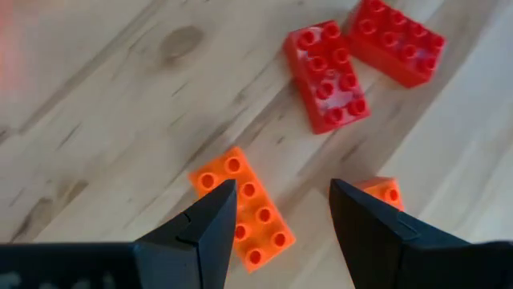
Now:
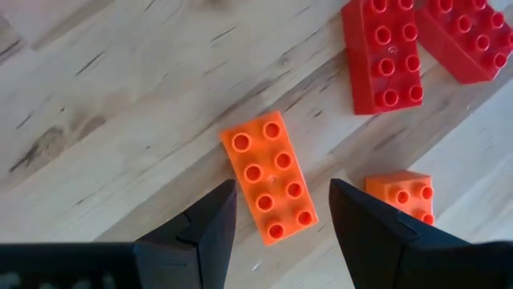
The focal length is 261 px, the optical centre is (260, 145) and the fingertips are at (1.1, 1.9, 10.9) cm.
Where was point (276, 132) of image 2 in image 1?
[238, 165]
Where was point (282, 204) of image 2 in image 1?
[255, 231]
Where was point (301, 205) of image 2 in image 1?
[274, 229]
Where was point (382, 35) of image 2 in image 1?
[317, 63]
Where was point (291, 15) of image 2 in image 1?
[239, 59]
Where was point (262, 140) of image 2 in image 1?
[226, 176]
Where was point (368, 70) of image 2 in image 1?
[312, 94]
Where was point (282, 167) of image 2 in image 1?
[249, 196]
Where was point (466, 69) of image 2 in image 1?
[405, 75]
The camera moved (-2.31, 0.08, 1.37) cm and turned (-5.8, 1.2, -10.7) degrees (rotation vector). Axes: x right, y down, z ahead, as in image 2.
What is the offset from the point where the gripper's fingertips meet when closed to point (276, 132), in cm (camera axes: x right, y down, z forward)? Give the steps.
In image 1: (238, 165)
Lens distortion: small
Corrected for the turn = (238, 165) rotated by (5.8, -1.2, 10.7) degrees = (232, 134)
Disparity in x = 232 - 276 = -44 px
Pixels from centre = 232 - 260 = -28 px
Depth = (focal length * move right - pixels from centre * move ahead) / disparity = (261 * (-2.31) - (-28) * 1.37) / (-44) = (-602.91 - (-38.36)) / (-44) = -564.55 / (-44) = 12.8 cm
Right of the camera = (x - centre x) * depth / focal length = (276 - 260) * 12.8 / 261 = 0.8 cm
Down from the camera = (y - centre y) * depth / focal length = (132 - 145) * 12.8 / 261 = -0.6 cm
From the fingertips = (right, down, depth) - fingertips = (0.8, -0.6, 12.8) - (1.1, 1.9, 10.9) = (-0.3, -2.5, 1.9) cm
Would the fingertips close on that exact spot? no
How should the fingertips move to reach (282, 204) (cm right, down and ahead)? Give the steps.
In image 1: (255, 231)
Lens distortion: small
Corrected for the turn = (255, 231) rotated by (5.8, -1.2, 10.7) degrees = (237, 200)
Disparity in x = 237 - 282 = -45 px
Pixels from centre = 237 - 260 = -23 px
Depth = (focal length * move right - pixels from centre * move ahead) / disparity = (261 * (-2.31) - (-23) * 1.37) / (-45) = (-602.91 - (-31.51)) / (-45) = -571.4 / (-45) = 12.7 cm
Right of the camera = (x - centre x) * depth / focal length = (282 - 260) * 12.7 / 261 = 1.1 cm
Down from the camera = (y - centre y) * depth / focal length = (204 - 145) * 12.7 / 261 = 2.9 cm
From the fingertips = (right, down, depth) - fingertips = (1.1, 2.9, 12.7) - (1.1, 1.9, 10.9) = (0.0, 1.0, 1.8) cm
Would the fingertips close on that exact spot? maybe
